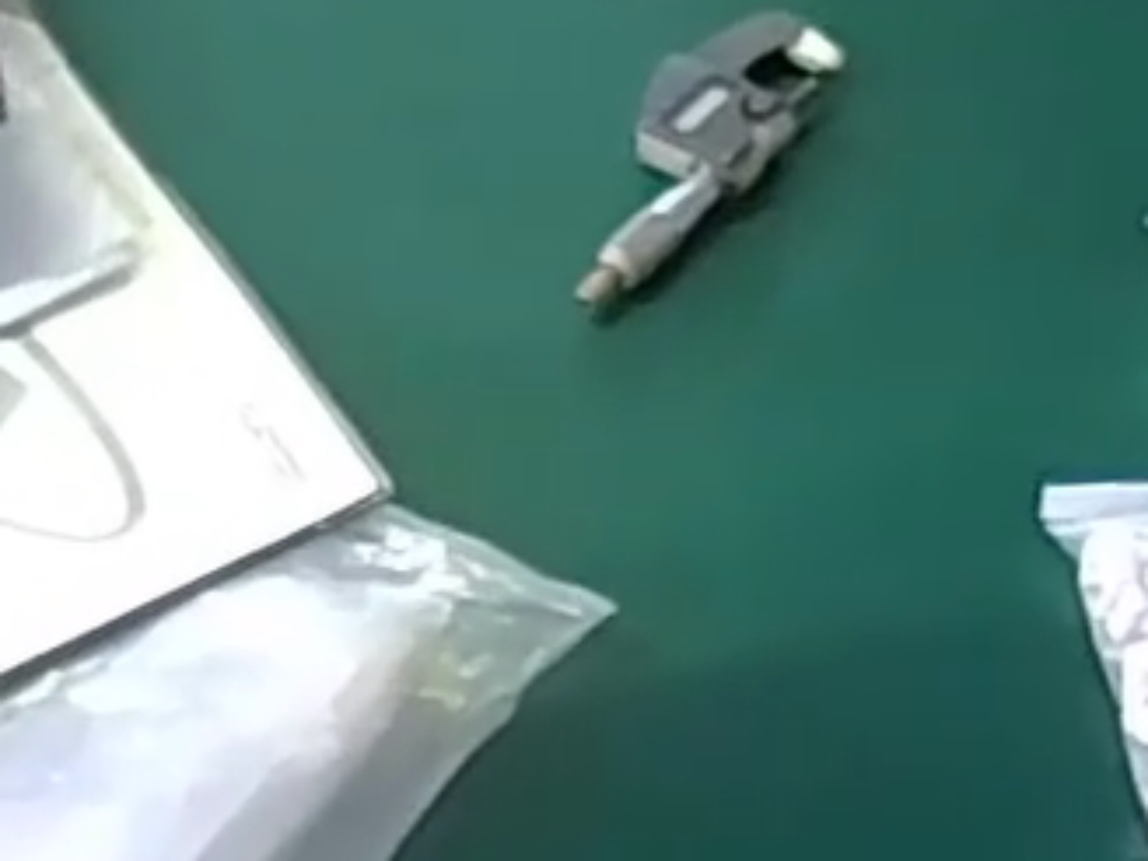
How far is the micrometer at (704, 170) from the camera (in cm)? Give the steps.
Edge pixels: (814, 24), (579, 306)
True size ≈ 13.6 cm
Apparent size = √((814 − 579)² + (306 − 24)²) = 367 px
Focal length ≈ 2130 px
Distance = focal length × true size ÷ apparent size = 2130 × 13.6 ÷ 367 = 78.9 cm
